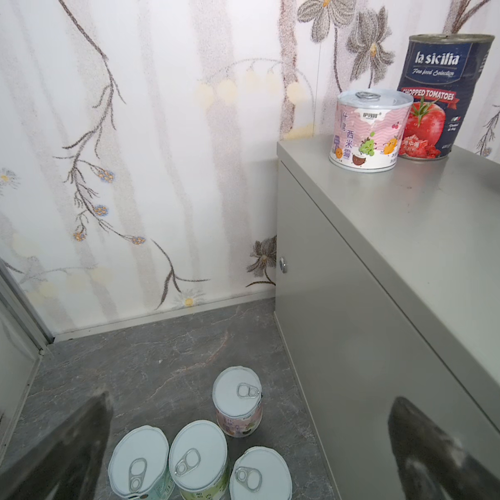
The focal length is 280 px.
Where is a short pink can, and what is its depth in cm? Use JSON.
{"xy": [237, 384], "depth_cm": 42.8}
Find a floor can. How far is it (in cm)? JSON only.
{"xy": [198, 450], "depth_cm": 36.3}
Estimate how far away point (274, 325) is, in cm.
58.6
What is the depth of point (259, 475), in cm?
33.8
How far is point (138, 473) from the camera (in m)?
0.346
